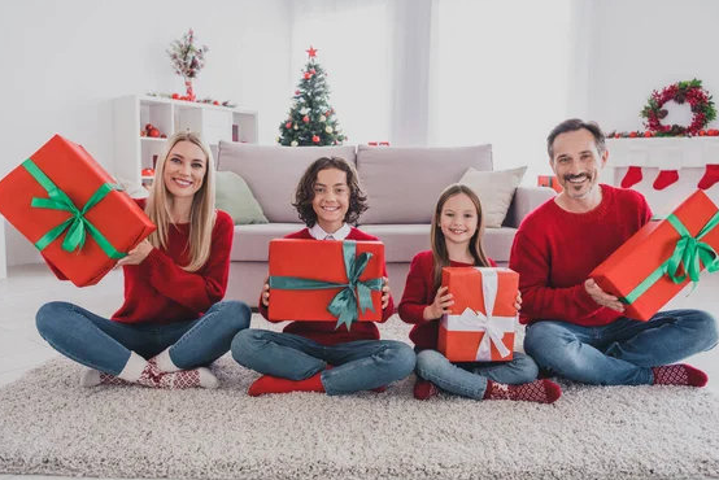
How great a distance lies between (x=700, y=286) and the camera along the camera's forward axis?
364cm

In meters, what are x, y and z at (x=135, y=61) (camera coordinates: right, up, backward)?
(-1.94, 1.54, -4.93)

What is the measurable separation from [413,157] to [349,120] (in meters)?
2.97

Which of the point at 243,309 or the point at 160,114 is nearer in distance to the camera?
the point at 243,309

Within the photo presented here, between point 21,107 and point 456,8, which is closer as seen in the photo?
point 21,107

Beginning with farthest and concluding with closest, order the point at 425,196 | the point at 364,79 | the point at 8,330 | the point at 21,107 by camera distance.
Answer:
the point at 364,79 > the point at 21,107 > the point at 425,196 > the point at 8,330

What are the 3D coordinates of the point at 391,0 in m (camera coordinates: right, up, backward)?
(0.32, 2.43, -5.77)

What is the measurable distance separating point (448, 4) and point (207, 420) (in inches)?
195

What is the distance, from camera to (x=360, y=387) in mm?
1600

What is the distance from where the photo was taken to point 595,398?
1.61 meters

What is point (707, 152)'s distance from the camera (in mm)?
3979

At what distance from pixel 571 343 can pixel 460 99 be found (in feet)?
13.4

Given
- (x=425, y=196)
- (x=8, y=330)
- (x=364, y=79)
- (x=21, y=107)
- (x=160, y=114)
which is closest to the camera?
(x=8, y=330)

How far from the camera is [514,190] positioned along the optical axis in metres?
2.98

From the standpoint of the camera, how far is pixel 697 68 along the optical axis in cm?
425

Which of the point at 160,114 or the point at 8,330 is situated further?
the point at 160,114

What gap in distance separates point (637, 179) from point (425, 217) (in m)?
2.08

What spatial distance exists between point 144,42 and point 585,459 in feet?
16.3

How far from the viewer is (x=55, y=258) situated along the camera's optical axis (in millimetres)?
1487

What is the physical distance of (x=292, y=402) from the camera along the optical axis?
1557mm

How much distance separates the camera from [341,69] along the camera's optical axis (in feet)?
20.1

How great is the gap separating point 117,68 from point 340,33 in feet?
7.84

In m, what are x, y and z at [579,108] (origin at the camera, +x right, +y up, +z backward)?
(1.83, 1.10, -4.73)
